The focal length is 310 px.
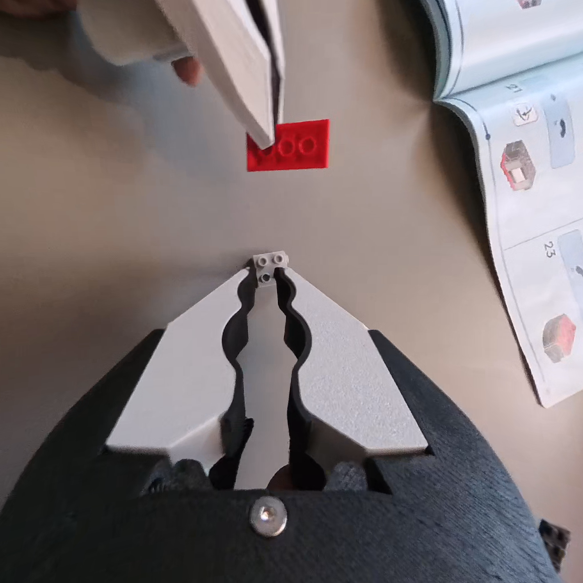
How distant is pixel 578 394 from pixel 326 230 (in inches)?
7.21

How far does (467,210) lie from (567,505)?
183 mm

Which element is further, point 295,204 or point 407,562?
point 295,204

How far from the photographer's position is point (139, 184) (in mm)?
151

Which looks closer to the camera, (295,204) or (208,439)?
(208,439)

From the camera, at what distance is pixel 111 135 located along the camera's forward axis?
149 mm

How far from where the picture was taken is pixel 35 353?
136 millimetres

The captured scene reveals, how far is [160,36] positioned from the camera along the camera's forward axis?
10.2 centimetres

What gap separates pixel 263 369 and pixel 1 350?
0.398 ft

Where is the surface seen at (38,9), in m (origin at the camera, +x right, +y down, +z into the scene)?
(-0.108, -0.120, 0.129)

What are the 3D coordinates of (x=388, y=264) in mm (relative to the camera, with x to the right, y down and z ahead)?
(52, -14, 179)

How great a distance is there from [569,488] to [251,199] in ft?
0.82

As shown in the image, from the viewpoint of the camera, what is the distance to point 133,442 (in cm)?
6.1

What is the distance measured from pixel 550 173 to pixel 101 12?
23.0 cm

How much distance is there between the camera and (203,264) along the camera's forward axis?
0.16 metres

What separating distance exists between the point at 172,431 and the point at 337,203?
14.4cm

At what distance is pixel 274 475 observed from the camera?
0.513 ft

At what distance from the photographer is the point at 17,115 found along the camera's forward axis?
140 millimetres

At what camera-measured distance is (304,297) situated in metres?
0.11

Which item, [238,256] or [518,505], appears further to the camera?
[238,256]

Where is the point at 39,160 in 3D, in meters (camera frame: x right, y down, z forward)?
(-0.119, -0.061, 0.141)
